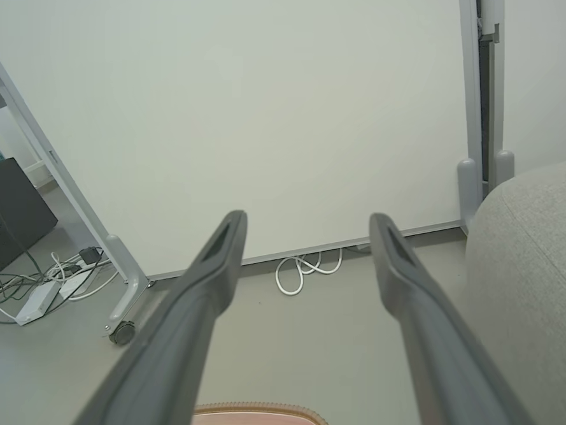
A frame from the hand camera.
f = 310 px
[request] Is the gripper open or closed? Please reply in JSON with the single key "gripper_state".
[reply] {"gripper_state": "open"}
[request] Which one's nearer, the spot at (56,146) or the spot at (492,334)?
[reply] spot at (492,334)
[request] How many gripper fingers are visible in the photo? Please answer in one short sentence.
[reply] Two gripper fingers are visible.
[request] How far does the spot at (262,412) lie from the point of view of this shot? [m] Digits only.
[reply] 0.441
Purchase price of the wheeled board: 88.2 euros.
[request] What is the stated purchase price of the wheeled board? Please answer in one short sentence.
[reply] The stated purchase price is 88.2 euros.
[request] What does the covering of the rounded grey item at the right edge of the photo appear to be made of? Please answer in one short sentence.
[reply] It appears to be made of woven fabric.
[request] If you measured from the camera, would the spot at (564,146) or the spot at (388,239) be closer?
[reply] spot at (388,239)
